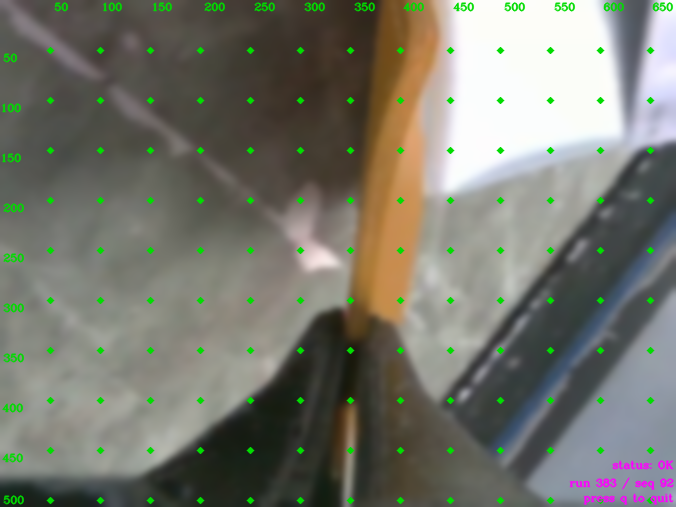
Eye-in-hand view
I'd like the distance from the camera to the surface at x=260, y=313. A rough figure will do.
About 21 cm.
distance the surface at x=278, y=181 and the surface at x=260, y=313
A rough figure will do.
About 4 cm.
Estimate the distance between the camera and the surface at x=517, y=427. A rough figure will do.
About 36 cm.
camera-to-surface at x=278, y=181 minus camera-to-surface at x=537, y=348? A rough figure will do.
About -15 cm.
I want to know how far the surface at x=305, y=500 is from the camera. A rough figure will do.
About 7 cm.
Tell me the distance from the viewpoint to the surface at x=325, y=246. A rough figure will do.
About 21 cm.
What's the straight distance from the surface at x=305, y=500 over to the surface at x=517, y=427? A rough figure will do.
About 30 cm.
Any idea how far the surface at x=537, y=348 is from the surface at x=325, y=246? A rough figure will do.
About 15 cm.
